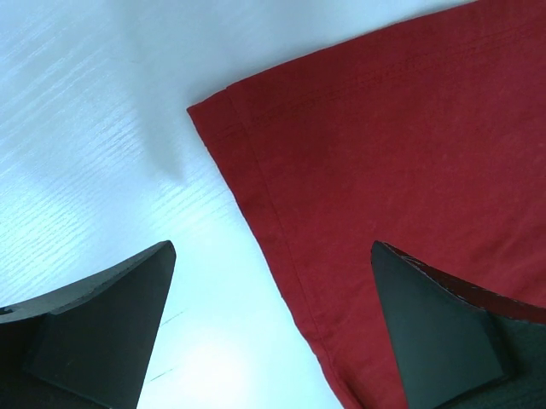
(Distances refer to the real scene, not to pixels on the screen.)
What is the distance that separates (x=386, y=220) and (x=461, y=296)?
4.92 inches

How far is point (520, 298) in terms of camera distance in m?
0.274

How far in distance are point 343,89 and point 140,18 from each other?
0.094 m

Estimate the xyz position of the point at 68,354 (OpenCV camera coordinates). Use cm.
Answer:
(-4.7, 3.3, 7.5)

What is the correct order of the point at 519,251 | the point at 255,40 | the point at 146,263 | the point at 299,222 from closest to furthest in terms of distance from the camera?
1. the point at 146,263
2. the point at 255,40
3. the point at 299,222
4. the point at 519,251

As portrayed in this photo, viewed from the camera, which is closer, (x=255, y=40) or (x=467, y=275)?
(x=255, y=40)

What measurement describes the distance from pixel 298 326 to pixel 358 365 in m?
0.082

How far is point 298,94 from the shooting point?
0.160 metres

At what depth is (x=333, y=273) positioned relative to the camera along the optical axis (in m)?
0.221

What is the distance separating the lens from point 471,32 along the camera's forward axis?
0.159 m

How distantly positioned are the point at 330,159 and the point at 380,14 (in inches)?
2.79

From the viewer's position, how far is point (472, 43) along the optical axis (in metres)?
0.162

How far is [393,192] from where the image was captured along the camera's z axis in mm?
197

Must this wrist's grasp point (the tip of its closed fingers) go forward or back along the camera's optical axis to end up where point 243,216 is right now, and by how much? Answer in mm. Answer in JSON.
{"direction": "forward", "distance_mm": 41}

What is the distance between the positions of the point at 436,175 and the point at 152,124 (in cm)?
15.9

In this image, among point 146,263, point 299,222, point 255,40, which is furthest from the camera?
point 299,222

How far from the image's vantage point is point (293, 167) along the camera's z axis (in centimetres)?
17.9

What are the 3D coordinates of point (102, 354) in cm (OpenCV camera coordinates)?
(-4.7, 3.9, 9.0)

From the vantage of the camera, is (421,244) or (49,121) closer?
(49,121)

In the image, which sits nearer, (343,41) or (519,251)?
(343,41)

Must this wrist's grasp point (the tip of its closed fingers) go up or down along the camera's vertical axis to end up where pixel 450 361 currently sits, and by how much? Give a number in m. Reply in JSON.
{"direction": "down", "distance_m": 0.021}

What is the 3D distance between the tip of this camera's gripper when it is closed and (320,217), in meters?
0.057

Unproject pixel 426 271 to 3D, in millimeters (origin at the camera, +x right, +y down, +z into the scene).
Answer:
(47, 19, 105)

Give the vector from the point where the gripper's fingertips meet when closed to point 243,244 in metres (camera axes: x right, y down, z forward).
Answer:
(-0.017, 0.003, 0.050)

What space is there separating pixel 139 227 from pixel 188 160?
0.048 metres

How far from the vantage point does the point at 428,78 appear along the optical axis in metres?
0.167

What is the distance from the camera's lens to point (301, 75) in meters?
0.157
